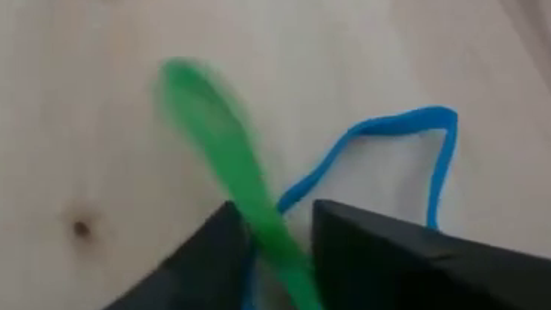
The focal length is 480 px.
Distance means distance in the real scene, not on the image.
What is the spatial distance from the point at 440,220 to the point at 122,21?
0.099 metres

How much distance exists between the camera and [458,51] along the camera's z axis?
0.481ft

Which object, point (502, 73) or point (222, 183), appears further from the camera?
point (502, 73)

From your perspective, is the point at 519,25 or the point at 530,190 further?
the point at 519,25

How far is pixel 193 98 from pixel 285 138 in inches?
1.03

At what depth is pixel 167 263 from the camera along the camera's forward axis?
7.6cm

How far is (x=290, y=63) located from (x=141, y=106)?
43 mm

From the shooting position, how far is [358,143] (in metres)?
0.127

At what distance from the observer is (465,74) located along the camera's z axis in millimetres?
143

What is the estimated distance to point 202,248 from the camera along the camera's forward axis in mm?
81

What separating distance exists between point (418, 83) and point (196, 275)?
9.3cm

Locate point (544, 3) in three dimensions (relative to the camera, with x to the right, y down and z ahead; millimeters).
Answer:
(86, -49, 161)

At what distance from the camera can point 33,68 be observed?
0.395ft

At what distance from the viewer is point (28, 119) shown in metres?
0.114

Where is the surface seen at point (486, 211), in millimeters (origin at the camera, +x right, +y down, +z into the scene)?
(52, 14, 126)

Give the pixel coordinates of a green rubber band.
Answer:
[227,162]

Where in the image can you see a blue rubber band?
[377,162]

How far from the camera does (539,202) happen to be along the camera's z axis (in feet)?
0.424

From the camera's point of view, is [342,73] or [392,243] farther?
[342,73]
